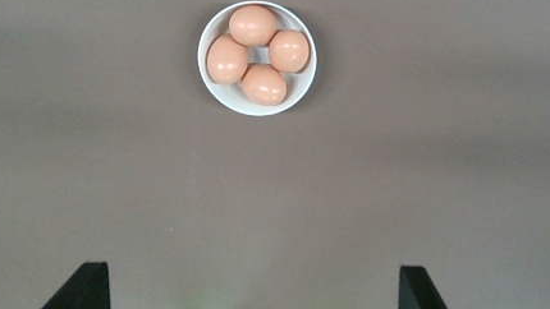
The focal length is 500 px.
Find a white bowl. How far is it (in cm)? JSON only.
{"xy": [229, 95], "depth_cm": 51.5}
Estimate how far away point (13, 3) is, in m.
0.54
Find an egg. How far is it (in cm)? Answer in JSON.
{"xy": [252, 24], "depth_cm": 47.9}
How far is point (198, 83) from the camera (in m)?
0.56
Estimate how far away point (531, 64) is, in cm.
53.4
